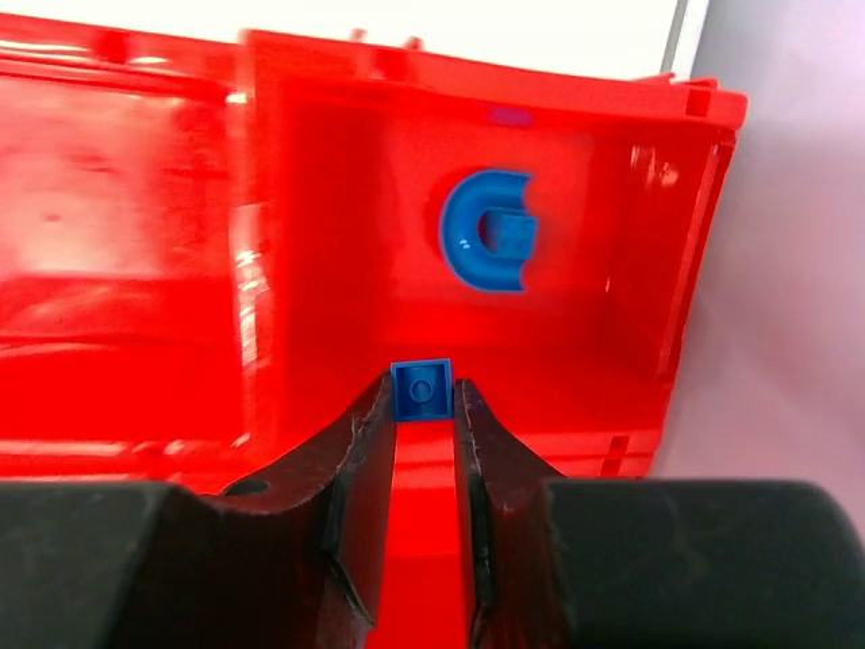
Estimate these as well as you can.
- How far away from the fingertips is the small blue plastic brick at <422, 381>? Tell me briefly.
- I estimate 0.3 cm.
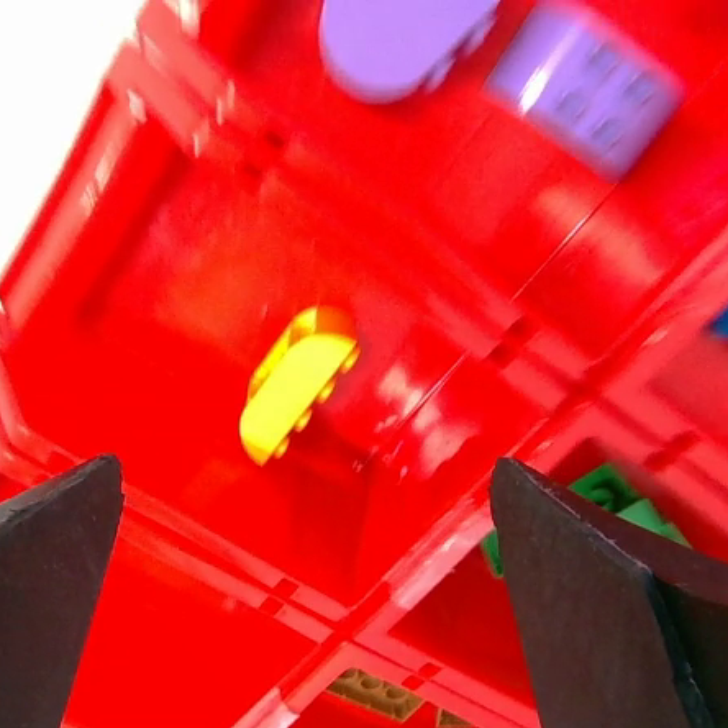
- How far away from the fingertips is the purple brick at <584, 82>? Tell me briefly.
- I estimate 16.2 cm.
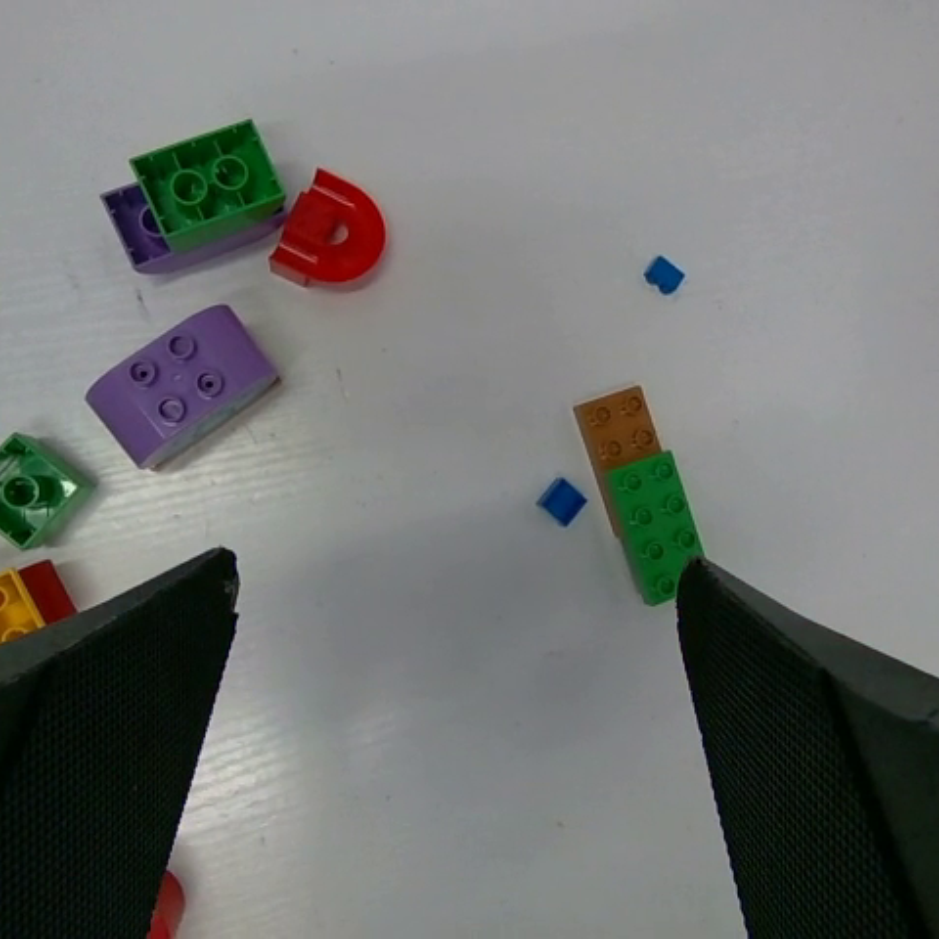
- How far away from the fingertips is the green brick at <210, 184>? Tell me briefly.
- I estimate 21.1 cm.
